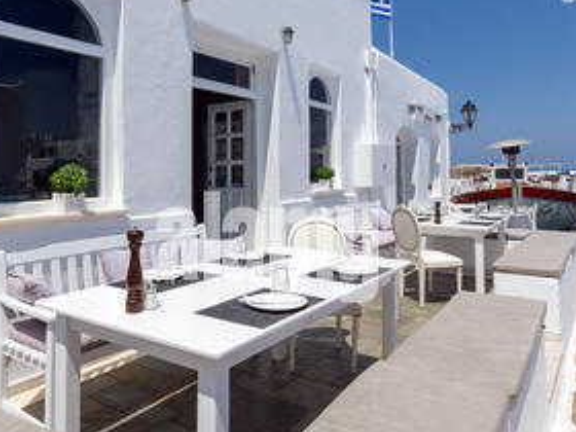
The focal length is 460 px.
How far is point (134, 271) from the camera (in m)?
1.80
